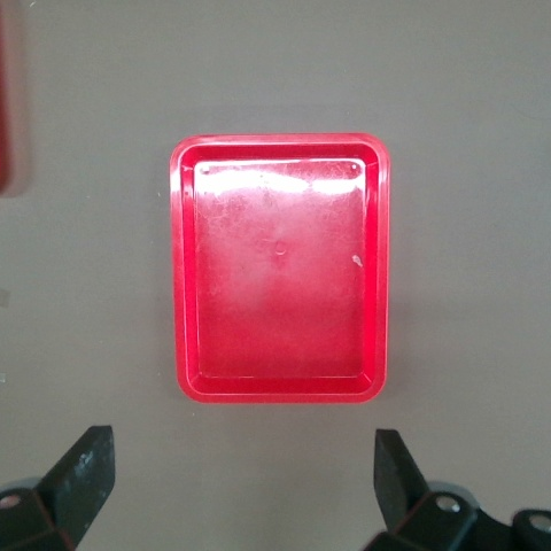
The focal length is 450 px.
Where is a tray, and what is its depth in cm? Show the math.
Location: (281, 217)
Edges: (279, 134), (279, 401)
Span in pixels = 401 - 134 = 267 px
Actual span ≈ 33.2 cm
Depth = focal length × actual span / span in pixels = 450 × 33.2 / 267 = 56.0 cm
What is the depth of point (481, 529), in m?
0.10
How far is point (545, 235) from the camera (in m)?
0.56
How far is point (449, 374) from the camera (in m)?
0.59
